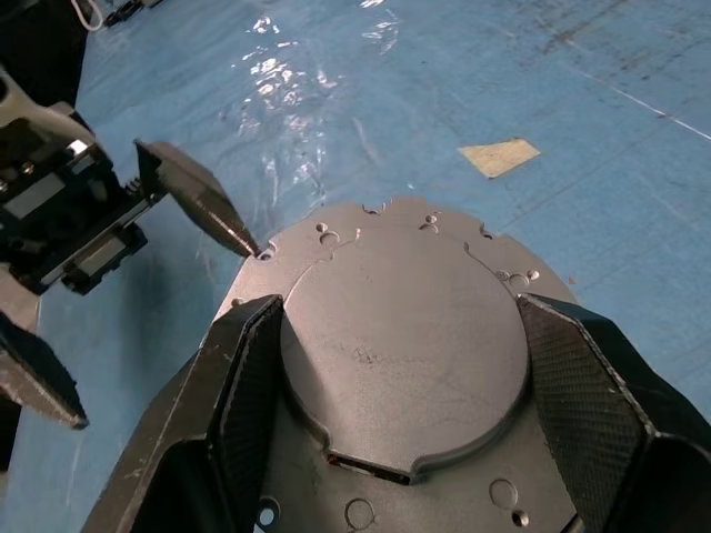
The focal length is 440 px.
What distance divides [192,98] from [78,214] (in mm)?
242

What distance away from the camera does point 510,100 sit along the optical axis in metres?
0.218

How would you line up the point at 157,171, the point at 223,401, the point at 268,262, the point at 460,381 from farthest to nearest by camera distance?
the point at 157,171
the point at 268,262
the point at 460,381
the point at 223,401

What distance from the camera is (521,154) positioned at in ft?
0.639

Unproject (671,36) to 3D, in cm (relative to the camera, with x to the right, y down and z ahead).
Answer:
(14.8, -10.6, 20.0)

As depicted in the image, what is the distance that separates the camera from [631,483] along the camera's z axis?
62 mm

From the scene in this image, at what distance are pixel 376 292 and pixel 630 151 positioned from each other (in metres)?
0.140

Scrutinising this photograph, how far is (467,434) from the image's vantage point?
7.9cm

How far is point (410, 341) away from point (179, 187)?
0.109 metres

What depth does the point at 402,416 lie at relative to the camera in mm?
81

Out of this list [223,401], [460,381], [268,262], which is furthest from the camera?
[268,262]

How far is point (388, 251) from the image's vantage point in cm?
10.6

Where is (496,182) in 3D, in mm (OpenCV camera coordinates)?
(63, -37, 192)

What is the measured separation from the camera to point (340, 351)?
9.0 cm

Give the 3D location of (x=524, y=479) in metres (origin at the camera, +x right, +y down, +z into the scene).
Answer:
(0.031, 0.038, 0.079)

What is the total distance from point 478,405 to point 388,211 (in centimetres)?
5.8

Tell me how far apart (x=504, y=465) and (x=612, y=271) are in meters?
0.100

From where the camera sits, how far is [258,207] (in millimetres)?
248

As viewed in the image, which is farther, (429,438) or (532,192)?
(532,192)

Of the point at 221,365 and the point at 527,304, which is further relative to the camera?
the point at 527,304

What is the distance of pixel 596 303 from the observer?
0.481ft

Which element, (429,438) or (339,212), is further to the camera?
(339,212)

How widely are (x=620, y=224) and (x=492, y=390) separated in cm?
11.0
